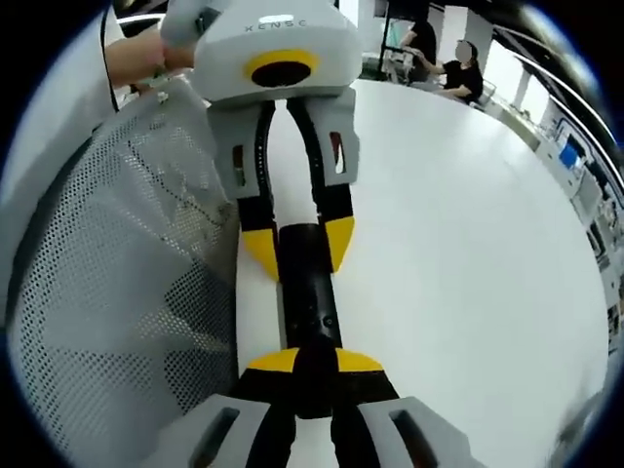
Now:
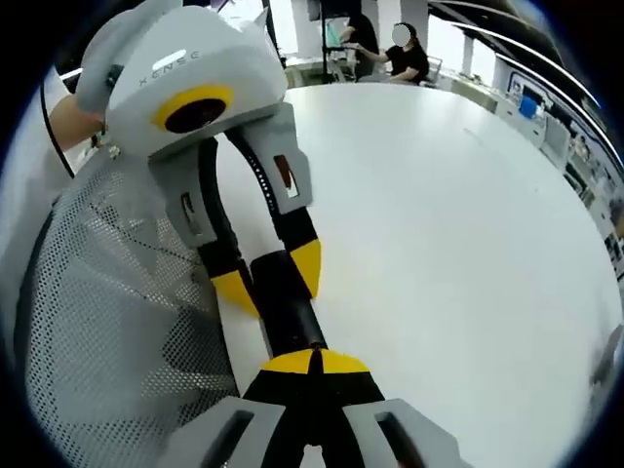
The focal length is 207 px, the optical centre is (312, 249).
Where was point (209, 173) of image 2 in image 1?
[263, 134]
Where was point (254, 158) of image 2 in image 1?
[311, 129]
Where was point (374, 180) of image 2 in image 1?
[411, 182]
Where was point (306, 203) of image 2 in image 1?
[350, 181]
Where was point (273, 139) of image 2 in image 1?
[333, 117]
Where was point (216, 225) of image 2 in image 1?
[261, 182]
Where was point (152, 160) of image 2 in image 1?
[214, 107]
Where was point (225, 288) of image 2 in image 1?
[253, 244]
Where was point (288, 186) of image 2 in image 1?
[336, 162]
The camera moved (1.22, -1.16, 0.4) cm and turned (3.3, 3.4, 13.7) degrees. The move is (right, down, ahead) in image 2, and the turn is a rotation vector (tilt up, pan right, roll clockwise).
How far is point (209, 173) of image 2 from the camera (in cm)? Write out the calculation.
Same point in image 1: (263, 134)
Lens distortion: too large to triangulate
Depth by eye ≈ 11.4 cm
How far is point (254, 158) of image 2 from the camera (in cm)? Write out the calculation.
Same point in image 1: (311, 129)
Lens distortion: too large to triangulate
Depth by eye ≈ 10.8 cm
